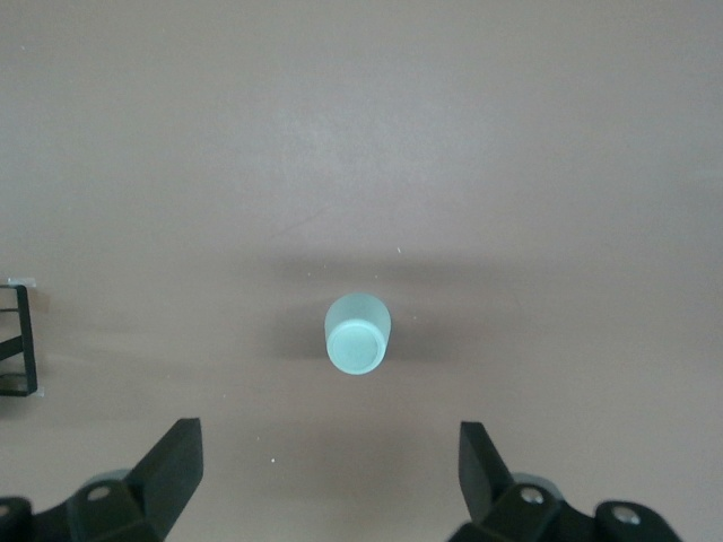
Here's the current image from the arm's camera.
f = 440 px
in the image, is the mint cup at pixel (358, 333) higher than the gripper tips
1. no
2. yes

2

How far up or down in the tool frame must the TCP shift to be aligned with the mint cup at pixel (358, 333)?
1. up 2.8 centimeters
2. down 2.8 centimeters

2

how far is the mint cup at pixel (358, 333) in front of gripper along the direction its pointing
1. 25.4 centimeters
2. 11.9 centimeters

1

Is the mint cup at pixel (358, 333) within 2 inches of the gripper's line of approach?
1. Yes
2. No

1

